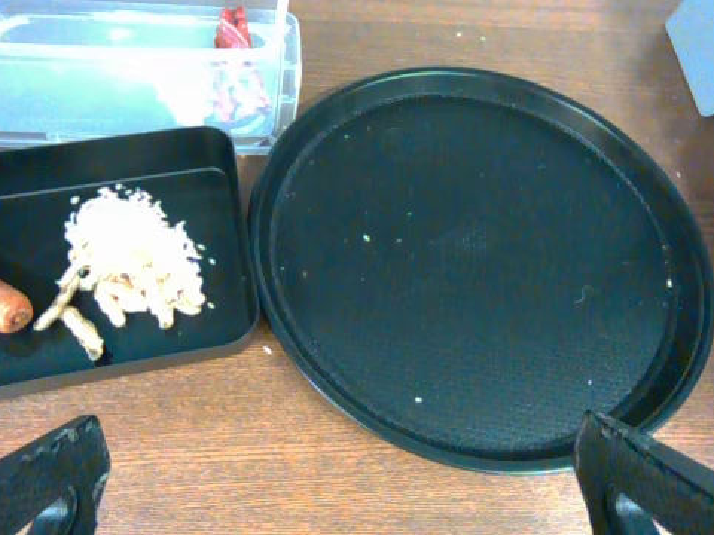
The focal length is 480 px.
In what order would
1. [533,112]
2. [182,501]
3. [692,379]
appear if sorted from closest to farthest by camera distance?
[182,501] < [692,379] < [533,112]

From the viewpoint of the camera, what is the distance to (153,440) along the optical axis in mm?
308

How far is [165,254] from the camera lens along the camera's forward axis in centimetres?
36.4

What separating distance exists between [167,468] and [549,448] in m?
0.251

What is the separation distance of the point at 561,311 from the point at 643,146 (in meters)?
0.219

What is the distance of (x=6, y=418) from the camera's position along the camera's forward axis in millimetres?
305

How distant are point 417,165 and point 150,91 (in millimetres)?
226

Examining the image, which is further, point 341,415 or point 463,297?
point 463,297

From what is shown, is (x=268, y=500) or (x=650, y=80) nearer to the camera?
(x=268, y=500)

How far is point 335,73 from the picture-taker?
48.5 cm

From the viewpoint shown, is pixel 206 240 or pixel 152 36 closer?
pixel 206 240

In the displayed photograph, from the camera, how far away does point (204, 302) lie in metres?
0.352

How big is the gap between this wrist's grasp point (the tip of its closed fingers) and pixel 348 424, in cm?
24.2

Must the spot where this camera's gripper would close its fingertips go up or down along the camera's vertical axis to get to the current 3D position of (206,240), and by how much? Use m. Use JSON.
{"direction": "up", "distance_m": 0.055}

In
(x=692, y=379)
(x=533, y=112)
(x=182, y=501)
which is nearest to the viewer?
(x=182, y=501)

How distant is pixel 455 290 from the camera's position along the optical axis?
0.376 metres

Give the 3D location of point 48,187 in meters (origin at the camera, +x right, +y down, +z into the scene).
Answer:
(-0.249, -0.064, 0.381)

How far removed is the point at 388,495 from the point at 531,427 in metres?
0.109

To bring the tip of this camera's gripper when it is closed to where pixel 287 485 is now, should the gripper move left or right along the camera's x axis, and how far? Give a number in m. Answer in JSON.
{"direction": "left", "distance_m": 0.041}

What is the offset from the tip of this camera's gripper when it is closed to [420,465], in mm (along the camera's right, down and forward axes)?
(45, 97, 223)

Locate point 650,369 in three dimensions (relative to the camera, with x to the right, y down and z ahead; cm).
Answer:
(21.8, 7.6, 36.1)

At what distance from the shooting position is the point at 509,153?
447 mm

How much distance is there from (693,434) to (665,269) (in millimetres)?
132

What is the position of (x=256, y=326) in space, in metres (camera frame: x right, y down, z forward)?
(-0.073, 0.043, 0.350)

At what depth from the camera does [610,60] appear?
0.536 meters

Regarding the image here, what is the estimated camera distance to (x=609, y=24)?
0.567m

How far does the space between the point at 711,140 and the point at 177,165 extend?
1.691ft
